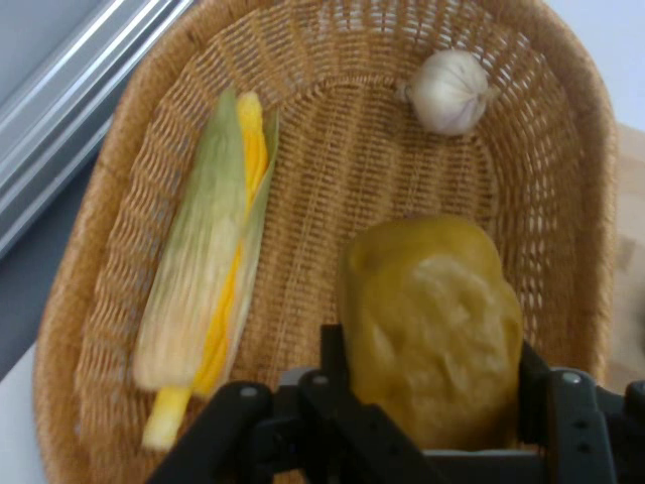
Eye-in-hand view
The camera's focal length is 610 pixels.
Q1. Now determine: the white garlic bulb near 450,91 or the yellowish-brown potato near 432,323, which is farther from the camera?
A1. The white garlic bulb

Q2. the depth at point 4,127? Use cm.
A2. Roughly 38.4 cm

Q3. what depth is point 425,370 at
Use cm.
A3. Roughly 14.0 cm

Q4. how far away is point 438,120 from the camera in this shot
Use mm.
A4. Roughly 348 mm

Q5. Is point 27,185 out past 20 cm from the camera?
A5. Yes

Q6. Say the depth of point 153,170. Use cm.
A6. Roughly 35.9 cm

